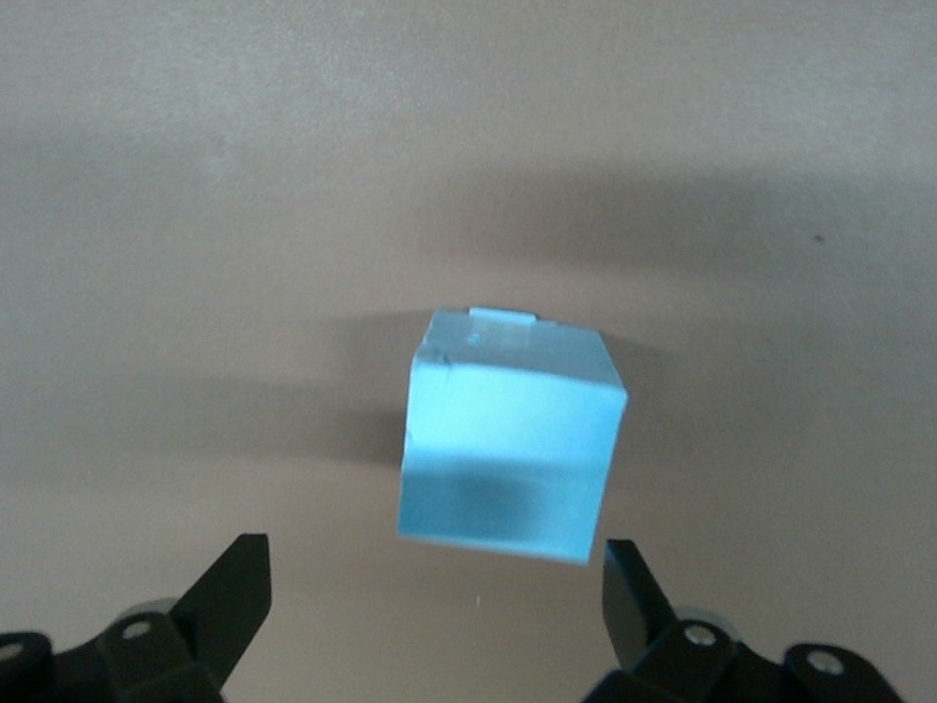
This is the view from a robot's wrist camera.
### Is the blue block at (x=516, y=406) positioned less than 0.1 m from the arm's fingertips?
yes

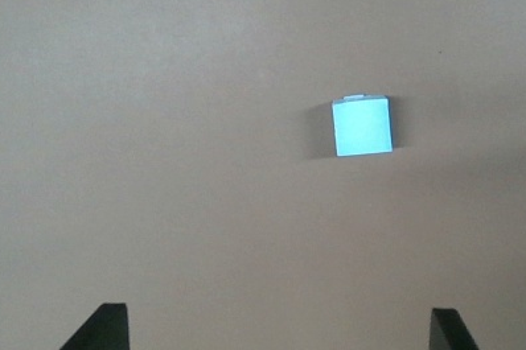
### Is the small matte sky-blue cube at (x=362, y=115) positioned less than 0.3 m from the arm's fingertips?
no

